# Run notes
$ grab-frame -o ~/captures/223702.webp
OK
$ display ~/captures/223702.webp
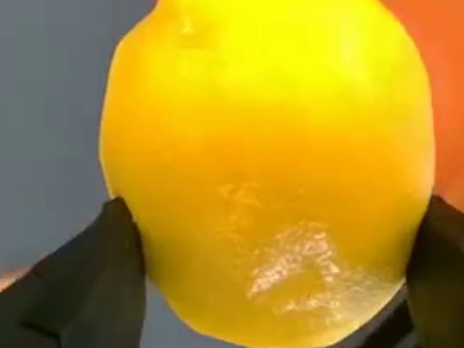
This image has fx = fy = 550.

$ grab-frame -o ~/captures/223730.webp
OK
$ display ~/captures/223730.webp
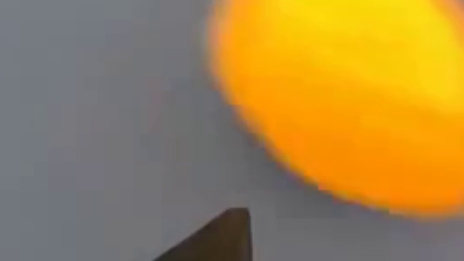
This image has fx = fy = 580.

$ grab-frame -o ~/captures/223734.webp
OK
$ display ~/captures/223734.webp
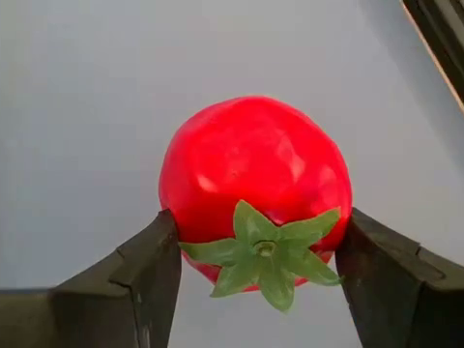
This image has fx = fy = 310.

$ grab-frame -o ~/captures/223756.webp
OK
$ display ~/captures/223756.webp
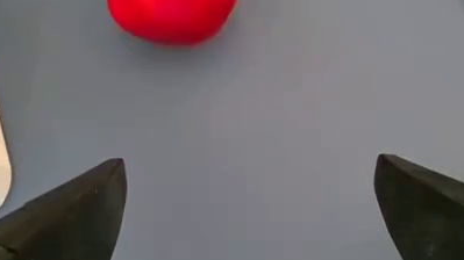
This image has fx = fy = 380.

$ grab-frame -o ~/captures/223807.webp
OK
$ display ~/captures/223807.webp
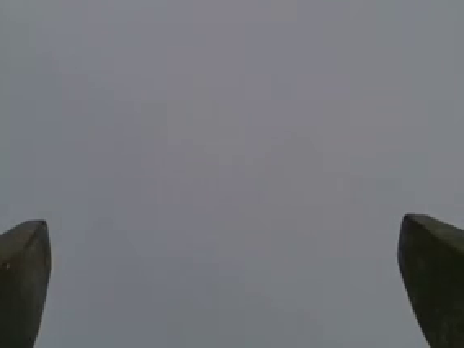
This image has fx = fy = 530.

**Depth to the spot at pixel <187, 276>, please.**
20.3 centimetres or so.

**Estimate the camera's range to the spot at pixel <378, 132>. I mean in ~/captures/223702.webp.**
The spot at pixel <378, 132> sits about 8.5 centimetres away.

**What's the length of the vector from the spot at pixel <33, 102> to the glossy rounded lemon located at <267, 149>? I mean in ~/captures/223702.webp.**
17.2 centimetres or so.

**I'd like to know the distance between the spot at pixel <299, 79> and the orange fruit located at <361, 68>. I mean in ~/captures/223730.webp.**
Just about 1.3 centimetres.

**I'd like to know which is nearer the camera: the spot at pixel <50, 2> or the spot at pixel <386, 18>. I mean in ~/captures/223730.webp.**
The spot at pixel <386, 18> is in front.

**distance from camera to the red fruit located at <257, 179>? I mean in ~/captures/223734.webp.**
Its depth is about 9.0 centimetres.

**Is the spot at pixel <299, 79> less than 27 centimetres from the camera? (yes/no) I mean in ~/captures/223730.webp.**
yes

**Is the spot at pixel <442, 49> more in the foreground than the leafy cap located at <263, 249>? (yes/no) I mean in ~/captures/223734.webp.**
no

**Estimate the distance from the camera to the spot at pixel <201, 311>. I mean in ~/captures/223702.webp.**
Roughly 10.0 centimetres from the viewpoint.

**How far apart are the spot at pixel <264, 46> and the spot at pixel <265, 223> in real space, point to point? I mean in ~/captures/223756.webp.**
Somewhere around 10.0 centimetres.

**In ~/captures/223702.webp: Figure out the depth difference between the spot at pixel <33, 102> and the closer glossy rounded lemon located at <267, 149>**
It's 14.4 centimetres farther away.

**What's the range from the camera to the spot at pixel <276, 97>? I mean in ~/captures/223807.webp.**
Roughly 22.5 centimetres from the viewpoint.

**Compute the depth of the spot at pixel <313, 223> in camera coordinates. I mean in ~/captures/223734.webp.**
It's about 8.8 centimetres away.

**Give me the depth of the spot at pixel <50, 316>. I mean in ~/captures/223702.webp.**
Depth: 6.2 centimetres.

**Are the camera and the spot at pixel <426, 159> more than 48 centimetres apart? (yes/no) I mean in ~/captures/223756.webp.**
no

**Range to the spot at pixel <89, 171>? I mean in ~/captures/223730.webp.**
16.5 centimetres or so.

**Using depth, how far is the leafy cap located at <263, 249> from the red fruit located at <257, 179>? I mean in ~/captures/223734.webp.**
Close to 2.0 centimetres.

